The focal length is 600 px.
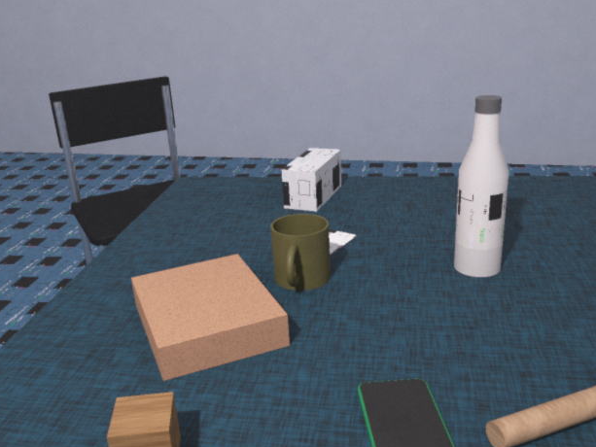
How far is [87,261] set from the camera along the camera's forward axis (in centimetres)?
221.7

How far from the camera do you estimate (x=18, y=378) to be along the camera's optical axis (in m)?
0.65

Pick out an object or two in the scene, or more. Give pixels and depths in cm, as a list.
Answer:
- block (144, 427): 49.5 cm
- mug (300, 252): 78.0 cm
- box (208, 315): 67.2 cm
- bottle (482, 195): 77.0 cm

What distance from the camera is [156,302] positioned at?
0.70 meters

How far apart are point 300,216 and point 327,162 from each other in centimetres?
26.6

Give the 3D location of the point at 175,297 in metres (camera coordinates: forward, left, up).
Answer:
(0.712, 0.146, -0.089)

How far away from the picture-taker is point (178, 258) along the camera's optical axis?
910mm

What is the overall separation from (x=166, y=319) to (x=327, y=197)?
19.78 inches

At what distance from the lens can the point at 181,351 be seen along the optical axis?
0.63 m

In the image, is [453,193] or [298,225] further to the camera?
[453,193]

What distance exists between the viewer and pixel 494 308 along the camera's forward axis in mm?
739

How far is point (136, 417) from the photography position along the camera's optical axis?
507 millimetres

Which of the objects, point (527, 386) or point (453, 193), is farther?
point (453, 193)

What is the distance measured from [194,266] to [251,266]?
11.0 centimetres

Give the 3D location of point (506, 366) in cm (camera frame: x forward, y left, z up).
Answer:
(63.4, -21.3, -14.7)

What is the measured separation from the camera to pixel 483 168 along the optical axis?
760 millimetres

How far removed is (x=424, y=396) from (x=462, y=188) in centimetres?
30.6

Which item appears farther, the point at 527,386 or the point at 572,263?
the point at 572,263
